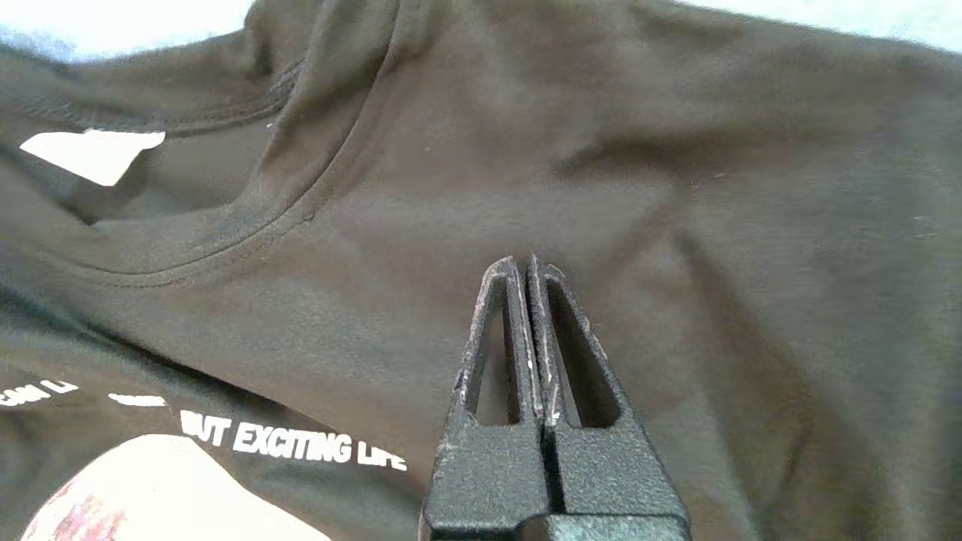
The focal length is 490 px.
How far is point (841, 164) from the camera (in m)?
0.12
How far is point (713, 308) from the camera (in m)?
0.13
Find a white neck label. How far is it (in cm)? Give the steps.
Position in the image: (93, 155)
Edge pixels: (90, 181), (93, 128)
Apparent size = √((93 - 90)² + (181 - 128)²) = 53 px
Actual size ≈ 1.7 cm
Depth = focal length · actual size / apparent size = 490 · 1.7 / 53 = 15.7 cm
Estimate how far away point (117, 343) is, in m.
0.16
